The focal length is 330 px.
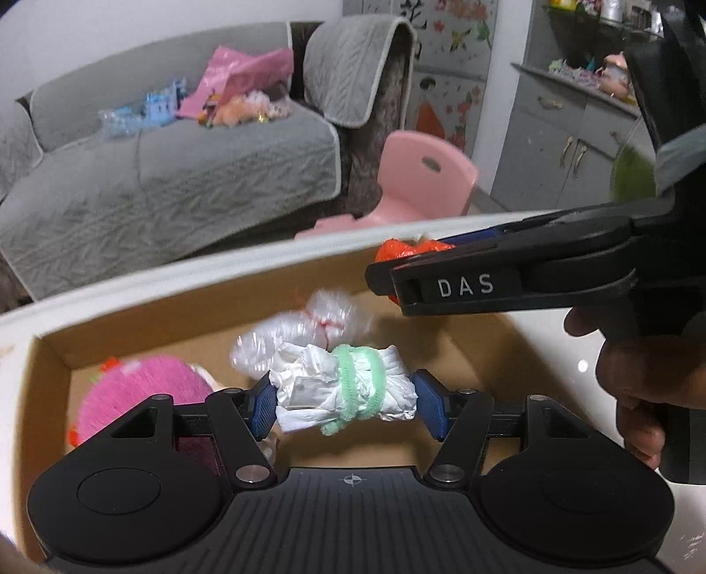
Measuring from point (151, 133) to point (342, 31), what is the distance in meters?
0.686

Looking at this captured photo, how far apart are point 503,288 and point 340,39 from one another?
0.977 metres

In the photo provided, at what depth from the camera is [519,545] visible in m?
0.038

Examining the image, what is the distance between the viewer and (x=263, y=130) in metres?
0.820

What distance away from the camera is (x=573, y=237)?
0.252ft

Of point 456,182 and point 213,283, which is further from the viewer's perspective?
point 456,182

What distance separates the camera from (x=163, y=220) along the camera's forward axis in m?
0.795

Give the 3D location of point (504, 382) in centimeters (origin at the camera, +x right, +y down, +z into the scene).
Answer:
(9.9, 5.3, 19.4)

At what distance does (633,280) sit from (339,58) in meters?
0.953

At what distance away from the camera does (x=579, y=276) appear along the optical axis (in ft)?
0.256

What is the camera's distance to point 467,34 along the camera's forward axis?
0.877m

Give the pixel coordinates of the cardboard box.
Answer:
[49, 353]

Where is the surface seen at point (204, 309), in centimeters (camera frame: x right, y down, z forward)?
(-10.4, 0.7, 21.7)

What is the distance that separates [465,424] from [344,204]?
1002 mm

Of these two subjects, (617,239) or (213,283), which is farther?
(213,283)

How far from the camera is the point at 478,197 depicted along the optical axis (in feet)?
4.290

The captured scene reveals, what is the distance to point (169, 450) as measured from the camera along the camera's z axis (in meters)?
0.062
